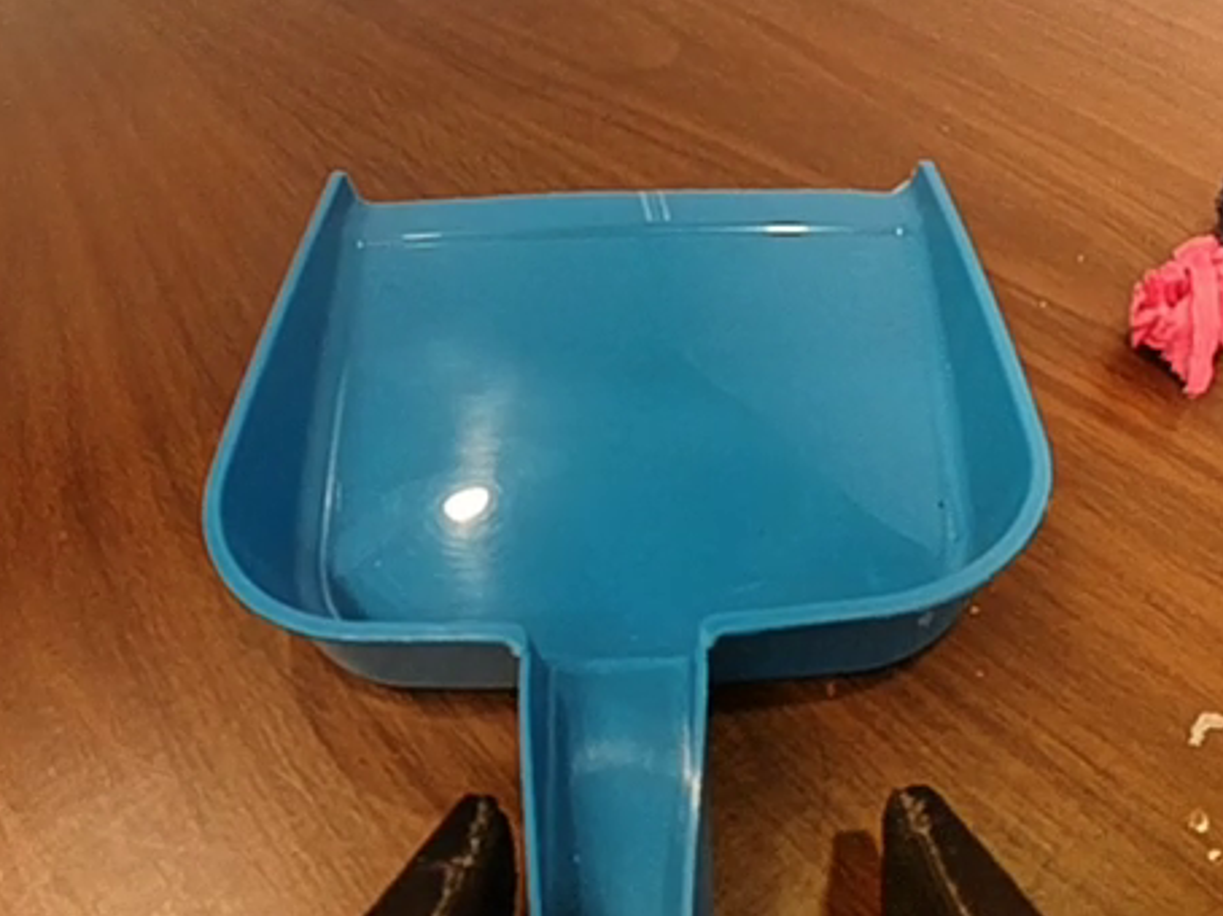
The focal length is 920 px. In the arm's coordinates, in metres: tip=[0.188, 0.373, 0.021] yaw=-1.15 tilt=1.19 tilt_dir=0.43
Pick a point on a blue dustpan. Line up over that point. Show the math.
Blue dustpan: at (642, 437)
Where the gripper would land: (698, 839)
Error right in the picture ≈ -0.009 m
Error up in the picture ≈ 0.064 m
Picture right, in the arm's axes = (cos(yaw), sin(yaw)) = (cos(-1.15), sin(-1.15)) = (0.408, -0.913)
Picture up, in the arm's axes = (-sin(yaw), cos(yaw)) = (0.913, 0.408)
Move = error right × picture right + error up × picture up = -0.009 × (0.408, -0.913) + 0.064 × (0.913, 0.408) = (0.055, 0.034) m
Goal = tip + move = (0.188, 0.373) + (0.055, 0.034) = (0.243, 0.407) m
Distance to move = √(0.055² + 0.034²) = 0.065 m
Lined up before the move (within 0.02 m)? 0.065 ≥ 0.02, so no
